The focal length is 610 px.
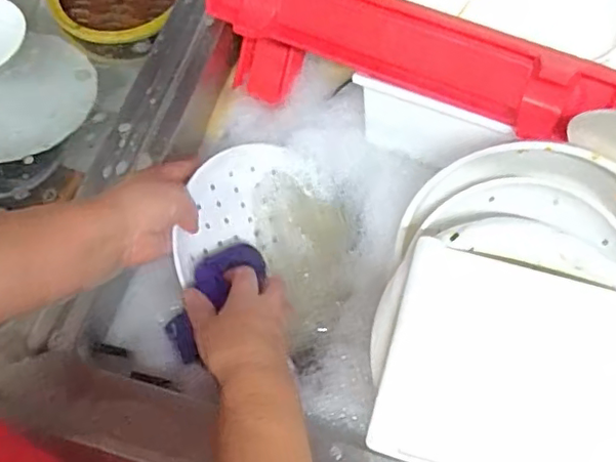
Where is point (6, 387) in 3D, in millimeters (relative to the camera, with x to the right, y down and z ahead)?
(-237, 125, 498)

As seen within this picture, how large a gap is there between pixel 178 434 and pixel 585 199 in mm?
398

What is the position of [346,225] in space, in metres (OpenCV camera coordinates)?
(0.040, -0.005, 0.606)

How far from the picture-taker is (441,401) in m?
0.462

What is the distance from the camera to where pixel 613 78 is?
494 millimetres

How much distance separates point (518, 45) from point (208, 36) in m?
0.313

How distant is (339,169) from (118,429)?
316mm

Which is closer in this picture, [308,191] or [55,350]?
[55,350]

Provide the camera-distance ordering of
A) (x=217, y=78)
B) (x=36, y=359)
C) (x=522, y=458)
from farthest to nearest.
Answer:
(x=217, y=78) > (x=36, y=359) > (x=522, y=458)

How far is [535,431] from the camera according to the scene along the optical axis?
464 millimetres

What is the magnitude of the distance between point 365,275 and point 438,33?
23.1 cm

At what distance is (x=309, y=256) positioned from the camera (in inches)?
23.82

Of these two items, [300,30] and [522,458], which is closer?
[522,458]

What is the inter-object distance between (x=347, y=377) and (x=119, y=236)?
218 millimetres

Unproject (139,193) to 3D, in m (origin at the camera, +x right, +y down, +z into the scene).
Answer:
(-0.130, -0.029, 0.490)

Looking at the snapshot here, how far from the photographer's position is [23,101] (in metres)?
0.677

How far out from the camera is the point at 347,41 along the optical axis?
600 mm

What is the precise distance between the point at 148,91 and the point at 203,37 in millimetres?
87

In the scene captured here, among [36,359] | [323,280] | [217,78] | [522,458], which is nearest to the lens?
[522,458]

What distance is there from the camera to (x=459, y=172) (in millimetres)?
542

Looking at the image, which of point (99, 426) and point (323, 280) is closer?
point (99, 426)

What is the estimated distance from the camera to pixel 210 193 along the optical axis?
595 mm

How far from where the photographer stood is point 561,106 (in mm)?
518
